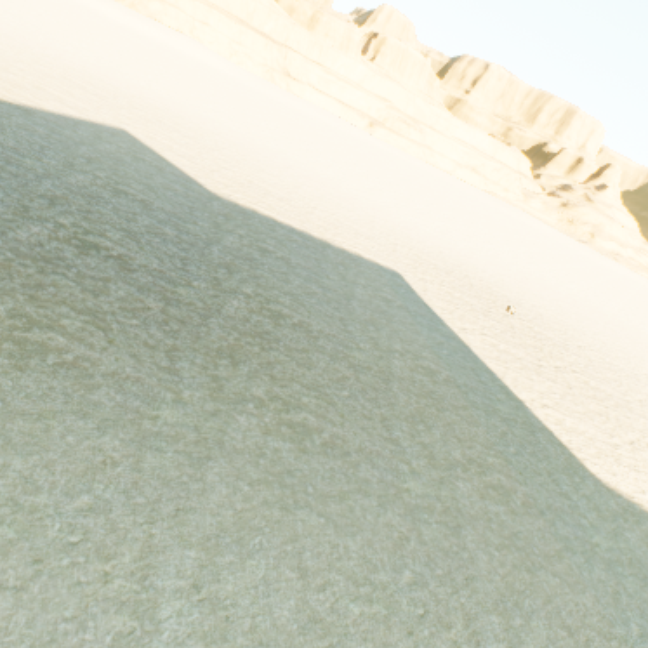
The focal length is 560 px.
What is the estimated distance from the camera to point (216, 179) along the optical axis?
60.5 feet

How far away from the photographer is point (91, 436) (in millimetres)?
5832

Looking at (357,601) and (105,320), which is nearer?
(357,601)

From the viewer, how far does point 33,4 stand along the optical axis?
3631 cm

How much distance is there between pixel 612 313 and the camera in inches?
1432

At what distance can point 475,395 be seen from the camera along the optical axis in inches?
491

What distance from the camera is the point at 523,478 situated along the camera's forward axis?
32.8ft

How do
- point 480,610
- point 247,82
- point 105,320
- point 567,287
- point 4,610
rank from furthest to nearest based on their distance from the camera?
point 247,82 → point 567,287 → point 105,320 → point 480,610 → point 4,610

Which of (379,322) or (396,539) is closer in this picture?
(396,539)

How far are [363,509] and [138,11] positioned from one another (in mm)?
73699

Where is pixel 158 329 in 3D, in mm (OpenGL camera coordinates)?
(-2574, -101, -8476)

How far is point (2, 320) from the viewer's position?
683 cm

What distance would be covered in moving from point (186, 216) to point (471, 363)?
8039mm

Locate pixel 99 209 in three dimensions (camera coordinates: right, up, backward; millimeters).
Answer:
(-4723, 2374, -11543)

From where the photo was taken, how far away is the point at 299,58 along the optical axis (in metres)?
82.1

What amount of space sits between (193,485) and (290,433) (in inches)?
80.4

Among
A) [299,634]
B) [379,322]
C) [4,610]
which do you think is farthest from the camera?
[379,322]

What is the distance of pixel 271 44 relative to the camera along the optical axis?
77356 mm

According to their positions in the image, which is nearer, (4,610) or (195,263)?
(4,610)

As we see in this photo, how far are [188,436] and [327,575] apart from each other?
2.30 metres

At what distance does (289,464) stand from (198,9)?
7740 centimetres

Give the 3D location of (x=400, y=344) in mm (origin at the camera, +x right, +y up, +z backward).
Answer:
(1736, -524, -13020)

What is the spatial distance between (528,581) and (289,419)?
387 cm
